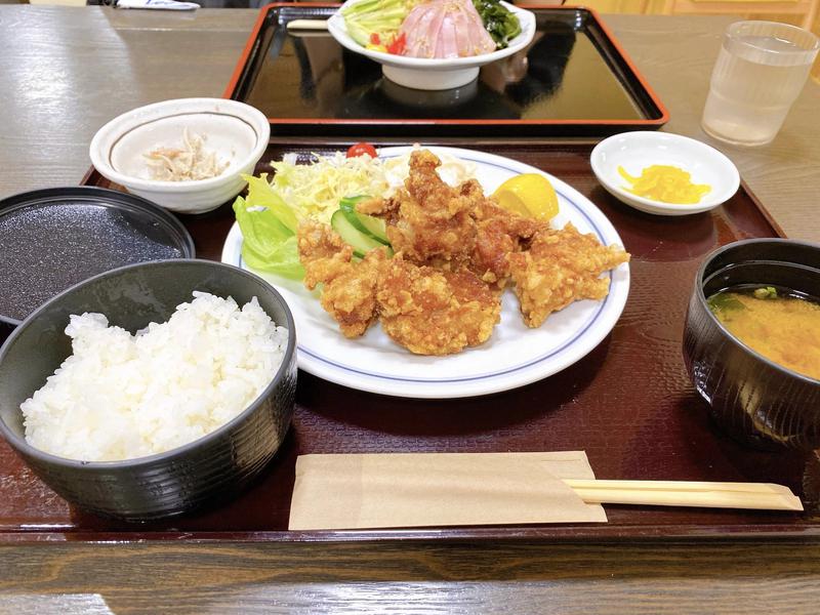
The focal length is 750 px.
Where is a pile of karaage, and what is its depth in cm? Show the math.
Position in the image: (449, 267)
Edges: (304, 267), (627, 257)
Apparent span = sqrt((627 - 304)^2 + (267 - 257)^2) = 323 px
Real span ≈ 17.2 cm
Depth = focal length * real span / apparent span = 750 * 17.2 / 323 = 39.9 cm
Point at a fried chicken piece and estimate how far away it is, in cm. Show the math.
Position in the image: (561, 272)
Edges: (516, 293), (619, 246)
Apparent span = sqrt((619 - 516)^2 + (293 - 246)^2) = 113 px
Real span ≈ 6.1 cm
Depth = focal length * real span / apparent span = 750 * 6.1 / 113 = 40.5 cm
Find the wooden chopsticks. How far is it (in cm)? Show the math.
Position in the image: (687, 493)
Edges: (564, 481), (802, 503)
Apparent span = sqrt((802 - 564)^2 + (503 - 481)^2) = 239 px
Real span ≈ 10.5 cm
Depth = focal length * real span / apparent span = 750 * 10.5 / 239 = 32.9 cm
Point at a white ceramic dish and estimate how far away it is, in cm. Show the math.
Position in the image: (478, 362)
Edges: (299, 350), (628, 285)
Apparent span = sqrt((628 - 299)^2 + (350 - 285)^2) = 335 px
Real span ≈ 16.9 cm
Depth = focal length * real span / apparent span = 750 * 16.9 / 335 = 37.8 cm
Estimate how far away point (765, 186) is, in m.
0.56
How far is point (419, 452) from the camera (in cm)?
35.2
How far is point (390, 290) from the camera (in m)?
0.38
